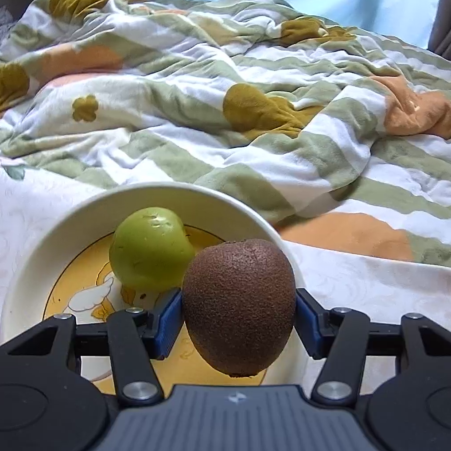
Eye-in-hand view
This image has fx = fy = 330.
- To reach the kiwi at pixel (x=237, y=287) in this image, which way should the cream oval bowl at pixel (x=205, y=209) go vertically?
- down
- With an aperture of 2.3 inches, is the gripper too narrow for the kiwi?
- no
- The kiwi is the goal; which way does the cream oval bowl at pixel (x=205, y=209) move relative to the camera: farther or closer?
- closer
